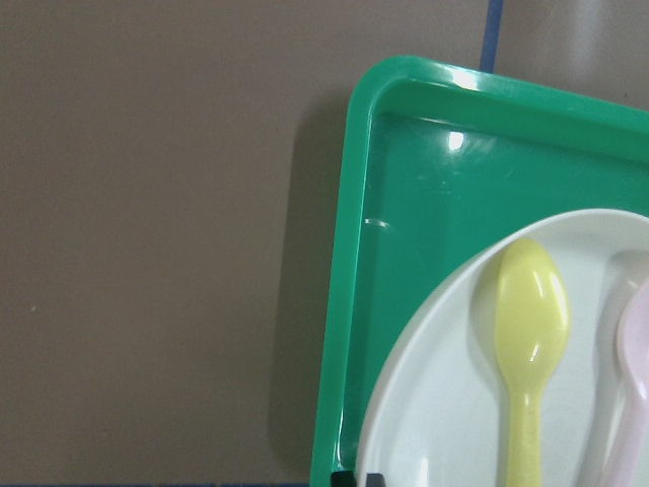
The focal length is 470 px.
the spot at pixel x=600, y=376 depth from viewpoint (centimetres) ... 19
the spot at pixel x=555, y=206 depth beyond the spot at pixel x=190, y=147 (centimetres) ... 7
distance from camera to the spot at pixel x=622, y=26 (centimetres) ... 34
